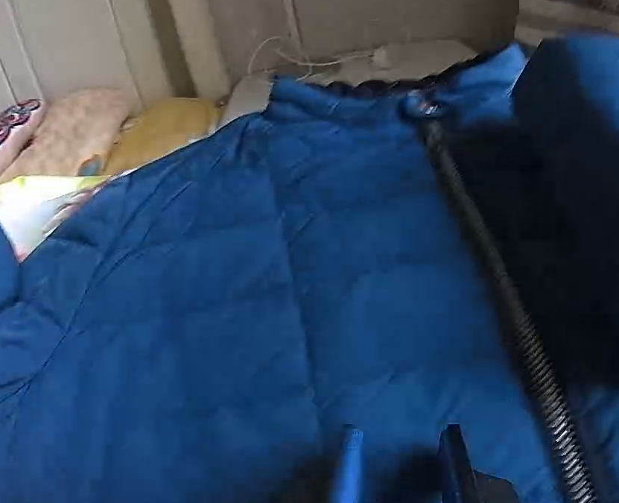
Question: Depth to the spot at 82,264, please. Round it. Reply in plain English.
Answer: The distance between the lens and the spot at 82,264 is 24 centimeters.

Question: Find the depth of the spot at 455,43. Round it. Reply in plain English.
Answer: The camera sees the spot at 455,43 at a depth of 92 centimeters.

Question: Give the depth of the spot at 70,135 relative to the camera. Round it. Reply in plain English.
Answer: Measured from the camera, the spot at 70,135 is 79 centimeters away.

Question: How far is the spot at 587,444 from where the picture was taken? Round it. Reply in plain English.
Answer: The spot at 587,444 lies at roughly 11 centimeters from the camera.

Question: Is distance camera to the spot at 111,358 smaller than 40 centimeters? Answer yes or no.
Answer: yes

Question: How far away does the spot at 114,403 sit from the point where this was shot? Round it. Reply in plain English.
Answer: In camera coordinates, the spot at 114,403 has a depth of 17 centimeters.

Question: Compute the depth of the spot at 419,2 in camera coordinates. Round it. Reply in plain English.
Answer: The spot at 419,2 is at a depth of 91 centimeters.

